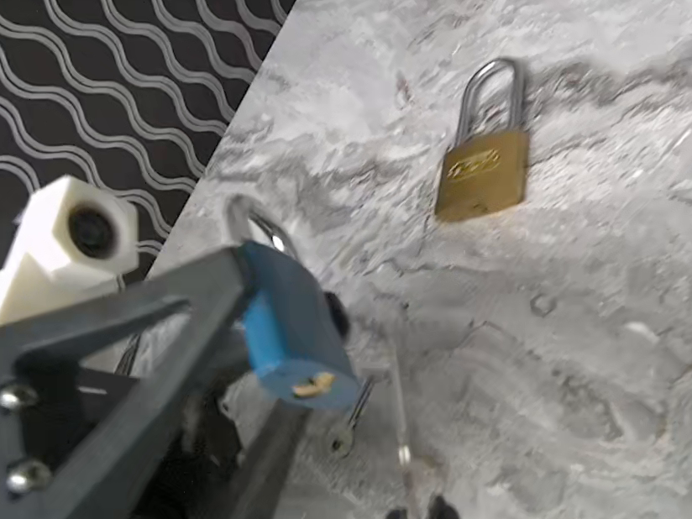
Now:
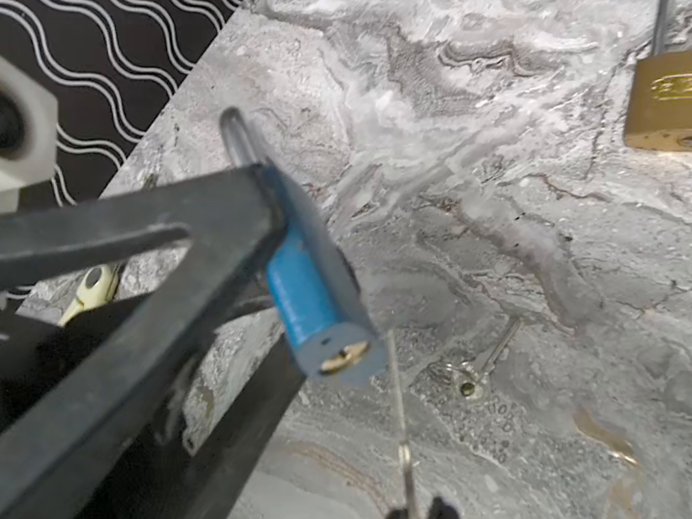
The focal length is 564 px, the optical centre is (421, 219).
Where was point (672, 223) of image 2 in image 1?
[472, 275]
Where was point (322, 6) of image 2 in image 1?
[255, 162]
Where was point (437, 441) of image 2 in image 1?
[317, 494]
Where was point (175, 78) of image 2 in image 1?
[159, 240]
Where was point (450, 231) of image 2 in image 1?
hidden
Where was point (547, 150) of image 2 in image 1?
[395, 239]
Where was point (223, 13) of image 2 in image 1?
[198, 183]
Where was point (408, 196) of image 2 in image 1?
hidden
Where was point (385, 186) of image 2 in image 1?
hidden
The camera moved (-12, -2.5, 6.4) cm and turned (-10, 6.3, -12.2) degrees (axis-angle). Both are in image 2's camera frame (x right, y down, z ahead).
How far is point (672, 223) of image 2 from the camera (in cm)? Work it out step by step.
Match in image 1: (472, 275)
Lens distortion: small
Without the rotation = (472, 275) rotated by (10, -6.3, 12.2) degrees = (408, 180)
Disparity in x = 408 - 672 = -264 px
Pixels from centre = 408 - 421 = -13 px
Depth = (focal length * move right - pixels from centre * move ahead) / disparity = (564 * (-12) - (-13) * 6.4) / (-264) = (-6768 - (-83.2)) / (-264) = -6684.8 / (-264) = 25.3 cm
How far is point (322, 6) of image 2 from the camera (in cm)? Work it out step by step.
Match in image 1: (255, 162)
Lens distortion: small, but non-square pixels can throw off triangulation
Depth: about 45.9 cm
